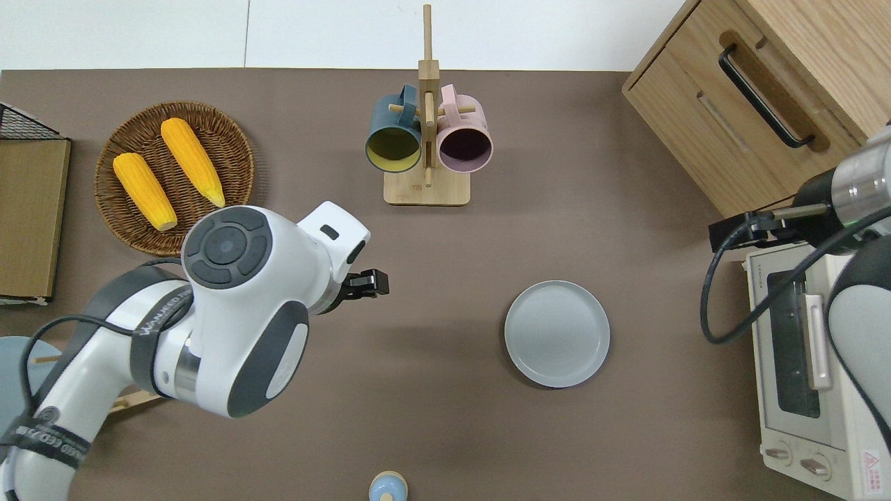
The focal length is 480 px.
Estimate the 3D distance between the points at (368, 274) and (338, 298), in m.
0.055
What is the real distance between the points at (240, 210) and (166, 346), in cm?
12.4
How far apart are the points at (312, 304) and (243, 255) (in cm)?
13.7
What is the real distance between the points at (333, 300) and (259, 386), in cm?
17.8
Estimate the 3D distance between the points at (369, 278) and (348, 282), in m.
0.027
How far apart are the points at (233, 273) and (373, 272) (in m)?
0.257
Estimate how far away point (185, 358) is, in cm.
38.0
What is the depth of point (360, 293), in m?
0.639
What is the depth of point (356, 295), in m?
0.633
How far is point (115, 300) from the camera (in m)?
0.397
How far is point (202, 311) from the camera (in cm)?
36.9
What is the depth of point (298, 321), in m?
0.418
